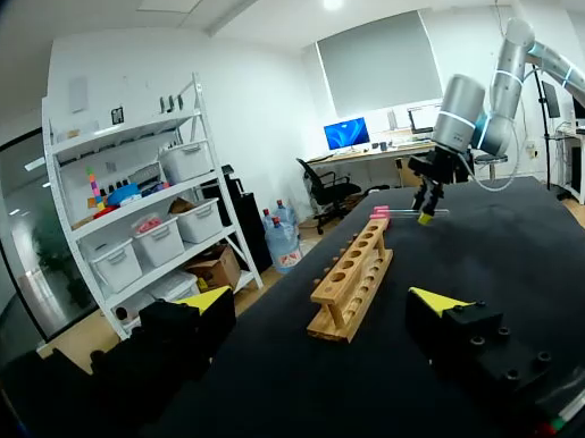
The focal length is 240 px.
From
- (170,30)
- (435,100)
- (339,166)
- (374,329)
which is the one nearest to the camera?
(374,329)

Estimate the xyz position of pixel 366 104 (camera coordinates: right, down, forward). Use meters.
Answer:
(0.914, -1.447, 2.684)

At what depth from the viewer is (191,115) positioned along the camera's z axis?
4.848 ft

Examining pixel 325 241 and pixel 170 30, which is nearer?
pixel 325 241

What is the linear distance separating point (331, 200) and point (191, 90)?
1.762 metres

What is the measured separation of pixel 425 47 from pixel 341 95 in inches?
51.42

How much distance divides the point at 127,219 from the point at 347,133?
2552 millimetres

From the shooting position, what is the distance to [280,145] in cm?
274.5

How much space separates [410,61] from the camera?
2089mm

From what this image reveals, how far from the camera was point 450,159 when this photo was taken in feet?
1.509

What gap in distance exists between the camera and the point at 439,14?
1.567 metres

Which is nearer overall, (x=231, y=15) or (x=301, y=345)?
(x=301, y=345)

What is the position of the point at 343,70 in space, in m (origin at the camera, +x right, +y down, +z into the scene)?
(0.623, -1.921, 2.626)

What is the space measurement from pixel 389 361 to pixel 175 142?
2.085 metres

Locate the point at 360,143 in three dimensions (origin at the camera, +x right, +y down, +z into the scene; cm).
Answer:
(82.8, -92.8, 275.4)

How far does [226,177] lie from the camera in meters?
2.131

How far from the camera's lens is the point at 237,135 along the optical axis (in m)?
2.308

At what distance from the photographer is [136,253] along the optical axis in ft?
4.330

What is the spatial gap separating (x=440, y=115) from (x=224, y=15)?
2.306 meters

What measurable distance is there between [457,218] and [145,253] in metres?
1.527

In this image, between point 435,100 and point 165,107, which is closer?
point 165,107

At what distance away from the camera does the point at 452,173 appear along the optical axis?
47.0 centimetres

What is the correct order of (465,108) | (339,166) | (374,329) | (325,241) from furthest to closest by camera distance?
(339,166) → (325,241) → (465,108) → (374,329)
